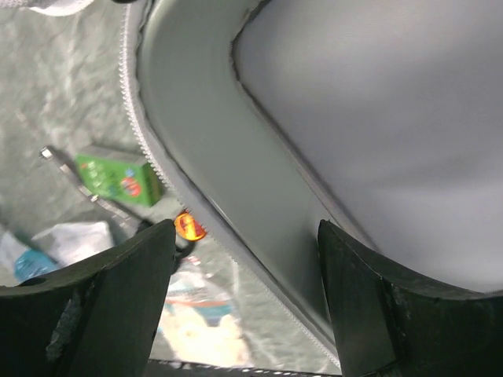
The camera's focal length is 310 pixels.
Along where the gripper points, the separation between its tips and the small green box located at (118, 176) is 6.0 cm.
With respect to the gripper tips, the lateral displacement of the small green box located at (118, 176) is 9.1 cm left.
